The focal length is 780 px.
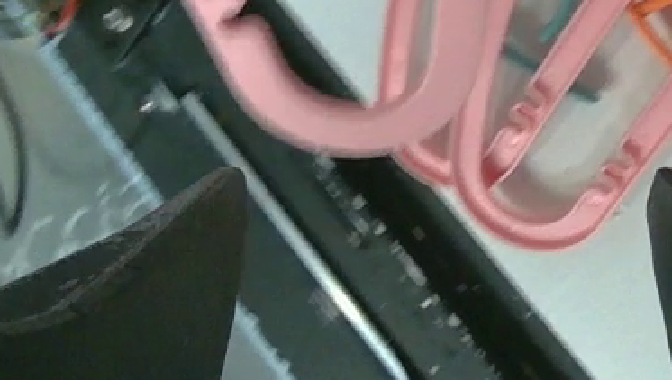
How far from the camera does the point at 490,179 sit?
1.213 ft

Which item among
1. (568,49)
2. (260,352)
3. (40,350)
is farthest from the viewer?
(260,352)

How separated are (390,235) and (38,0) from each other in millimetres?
282

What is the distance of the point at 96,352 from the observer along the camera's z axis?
0.092 metres

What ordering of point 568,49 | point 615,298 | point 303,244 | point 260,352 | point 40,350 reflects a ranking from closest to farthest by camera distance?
point 40,350 → point 568,49 → point 615,298 → point 303,244 → point 260,352

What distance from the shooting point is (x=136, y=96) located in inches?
19.64

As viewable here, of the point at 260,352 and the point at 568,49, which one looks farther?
the point at 260,352

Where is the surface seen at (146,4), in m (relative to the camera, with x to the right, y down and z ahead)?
(-0.110, -0.110, 0.470)

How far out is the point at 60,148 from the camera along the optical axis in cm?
55.7

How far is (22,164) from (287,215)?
23.0 centimetres

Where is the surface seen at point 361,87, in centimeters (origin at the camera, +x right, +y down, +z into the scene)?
(1.4, -5.5, 41.1)

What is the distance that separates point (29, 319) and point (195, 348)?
0.132 ft

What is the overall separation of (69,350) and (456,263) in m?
0.344

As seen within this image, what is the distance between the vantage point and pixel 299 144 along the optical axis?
0.441m

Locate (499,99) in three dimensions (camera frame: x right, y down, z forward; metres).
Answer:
(0.077, -0.042, 0.357)

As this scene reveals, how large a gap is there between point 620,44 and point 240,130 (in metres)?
0.228

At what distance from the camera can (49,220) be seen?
0.584 metres

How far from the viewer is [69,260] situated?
10.6 centimetres

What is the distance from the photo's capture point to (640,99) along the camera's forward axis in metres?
0.329

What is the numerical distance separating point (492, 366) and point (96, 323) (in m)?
0.347

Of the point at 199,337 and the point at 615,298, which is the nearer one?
the point at 199,337

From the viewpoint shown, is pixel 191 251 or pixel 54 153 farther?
pixel 54 153

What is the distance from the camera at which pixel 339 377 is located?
18.54 inches
